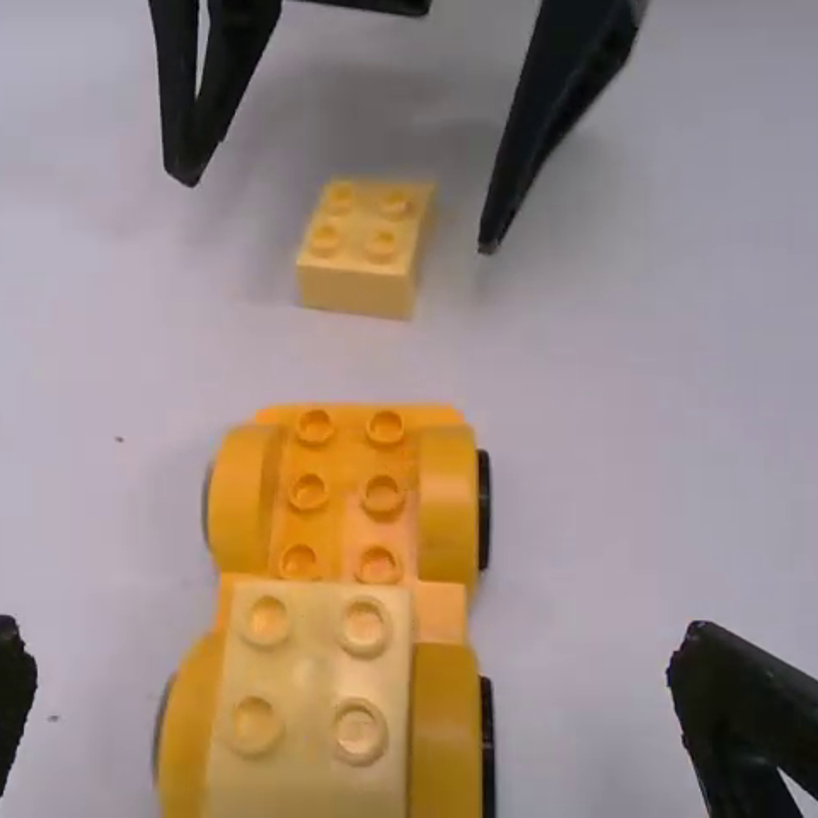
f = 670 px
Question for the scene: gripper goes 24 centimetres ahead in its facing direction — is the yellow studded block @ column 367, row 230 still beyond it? nope
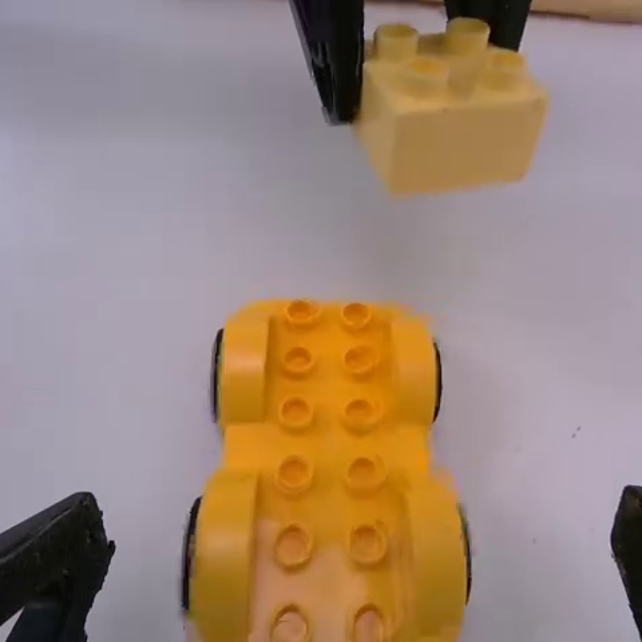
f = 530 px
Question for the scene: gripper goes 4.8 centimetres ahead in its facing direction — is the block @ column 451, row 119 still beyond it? nope
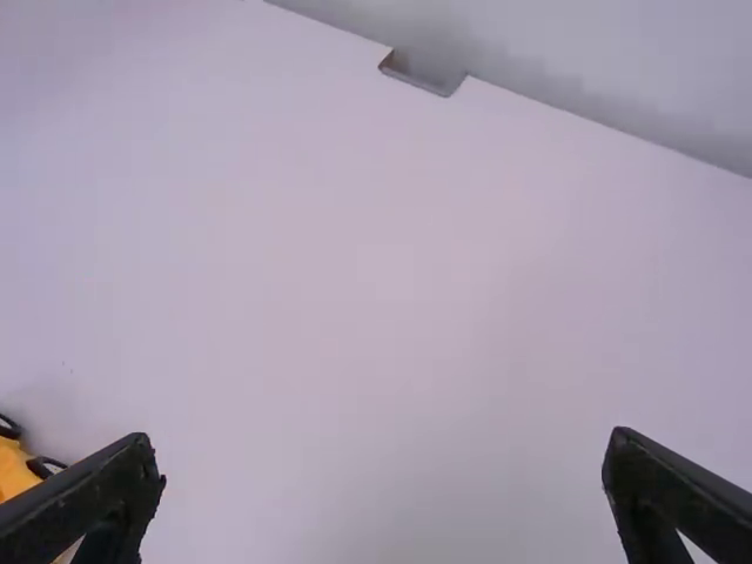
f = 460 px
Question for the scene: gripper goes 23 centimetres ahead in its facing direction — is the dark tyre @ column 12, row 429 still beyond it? nope
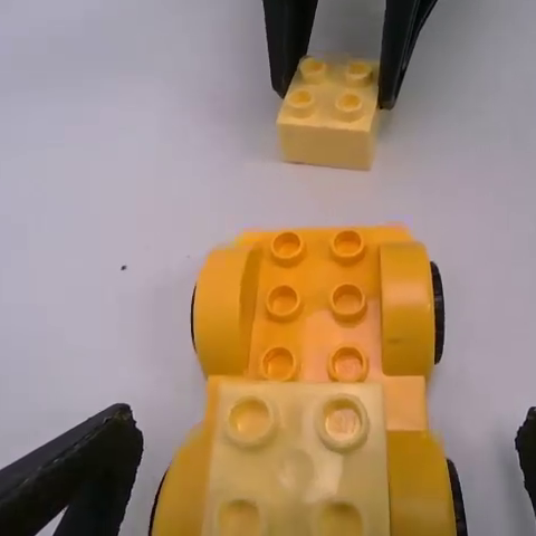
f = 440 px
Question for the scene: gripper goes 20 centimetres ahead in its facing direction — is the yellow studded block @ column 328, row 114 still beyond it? nope
